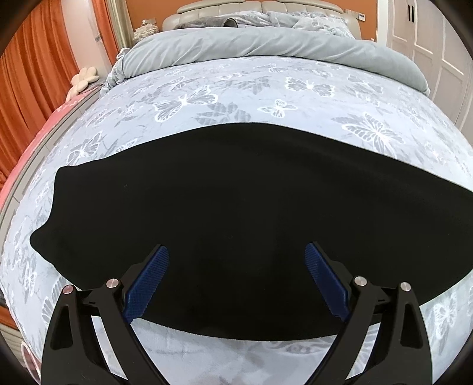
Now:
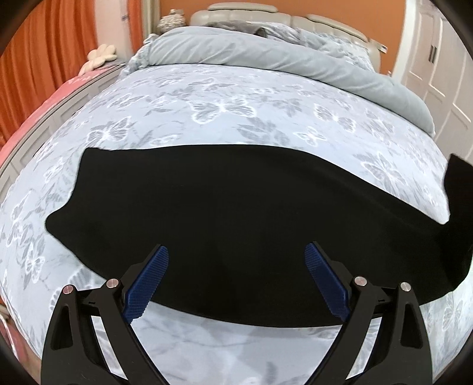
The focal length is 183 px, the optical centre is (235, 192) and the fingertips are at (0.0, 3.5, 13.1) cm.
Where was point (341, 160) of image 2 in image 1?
[314, 126]
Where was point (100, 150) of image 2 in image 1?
[70, 167]
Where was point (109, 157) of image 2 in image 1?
[77, 172]
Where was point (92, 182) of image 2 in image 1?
[65, 198]
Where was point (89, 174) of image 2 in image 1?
[63, 191]
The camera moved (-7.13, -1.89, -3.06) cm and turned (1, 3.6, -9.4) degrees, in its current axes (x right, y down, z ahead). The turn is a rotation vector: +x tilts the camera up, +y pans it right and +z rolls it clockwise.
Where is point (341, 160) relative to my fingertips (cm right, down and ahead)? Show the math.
Match in image 1: (314, 126)
Lens distortion: too large to triangulate
Depth by eye ≈ 29.0 cm
Right of the camera ≈ 19.3 cm
Down from the camera ≈ -5.7 cm
From the fingertips = (right, down, depth) - fingertips = (19.3, -5.7, 29.0) - (0.0, 3.5, 13.1) = (19.3, -9.2, 15.9) cm
Between the fingers? no
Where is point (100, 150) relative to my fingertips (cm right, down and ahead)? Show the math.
Match in image 1: (70, 167)
Lens distortion: too large to triangulate
Depth by eye ≈ 23.0 cm
Right of the camera ≈ -21.8 cm
Down from the camera ≈ -6.8 cm
From the fingertips = (right, down, depth) - fingertips = (-21.8, -6.8, 23.0) - (0.0, 3.5, 13.1) = (-21.8, -10.3, 9.9) cm
Between the fingers? no
